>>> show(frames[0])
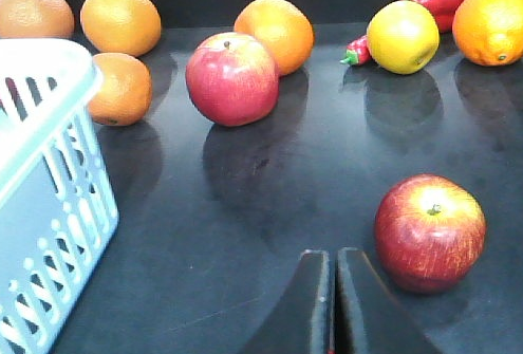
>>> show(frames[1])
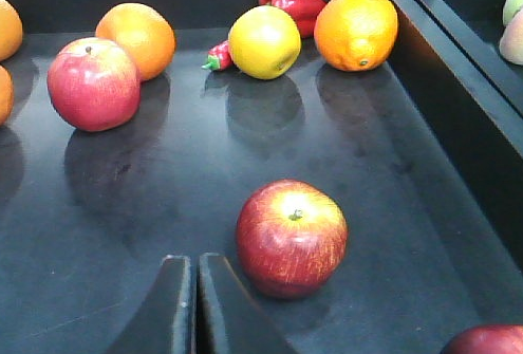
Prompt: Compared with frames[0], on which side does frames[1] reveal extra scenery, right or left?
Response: Right

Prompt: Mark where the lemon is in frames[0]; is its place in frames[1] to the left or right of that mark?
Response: Left

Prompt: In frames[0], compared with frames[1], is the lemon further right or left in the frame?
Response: Right

